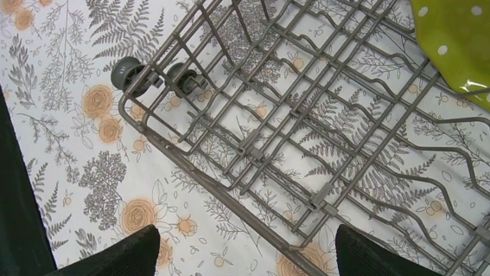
### Would the yellow-green dotted plate at (x=468, y=18) get closer to the centre if the camera's view shifted left?
(a) no
(b) yes
a

### Is the yellow-green dotted plate at (x=468, y=18) neither left of the centre nor in the exact middle of the photo?
(a) yes
(b) no
a

